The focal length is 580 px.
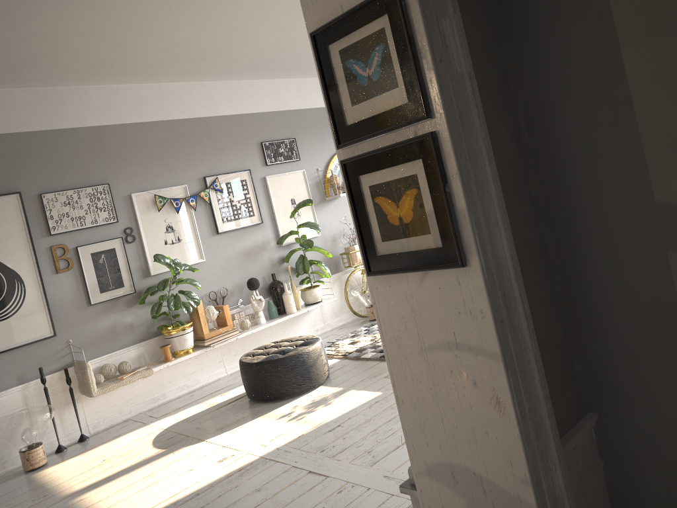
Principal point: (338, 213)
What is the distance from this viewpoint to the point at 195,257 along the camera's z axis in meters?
5.82

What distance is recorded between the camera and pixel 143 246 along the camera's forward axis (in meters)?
5.49

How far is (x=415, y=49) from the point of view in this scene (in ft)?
4.93

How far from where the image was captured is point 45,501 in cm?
374

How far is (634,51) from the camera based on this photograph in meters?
1.54

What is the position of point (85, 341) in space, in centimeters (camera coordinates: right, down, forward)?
(-218, 110, 504)

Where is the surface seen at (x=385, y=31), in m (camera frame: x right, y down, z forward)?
(0.12, -0.49, 1.56)

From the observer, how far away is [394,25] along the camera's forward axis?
1531mm

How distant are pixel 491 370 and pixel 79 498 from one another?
3.23 m

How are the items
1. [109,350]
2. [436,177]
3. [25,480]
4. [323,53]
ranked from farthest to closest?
[109,350], [25,480], [323,53], [436,177]

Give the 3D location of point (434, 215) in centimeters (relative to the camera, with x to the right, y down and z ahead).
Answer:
(25, 1, 155)

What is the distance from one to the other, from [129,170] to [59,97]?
34.3 inches

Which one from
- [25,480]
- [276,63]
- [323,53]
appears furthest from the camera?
[276,63]

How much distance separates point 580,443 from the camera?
1.76m

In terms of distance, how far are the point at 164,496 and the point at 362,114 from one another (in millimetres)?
2786

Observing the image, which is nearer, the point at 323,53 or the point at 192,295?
the point at 323,53

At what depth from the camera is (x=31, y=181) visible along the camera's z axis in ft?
16.2

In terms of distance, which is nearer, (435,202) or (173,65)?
(435,202)

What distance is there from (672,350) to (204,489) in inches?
106

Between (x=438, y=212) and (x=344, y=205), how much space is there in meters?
5.76

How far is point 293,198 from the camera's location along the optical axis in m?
6.75

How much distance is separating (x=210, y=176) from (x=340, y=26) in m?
4.60
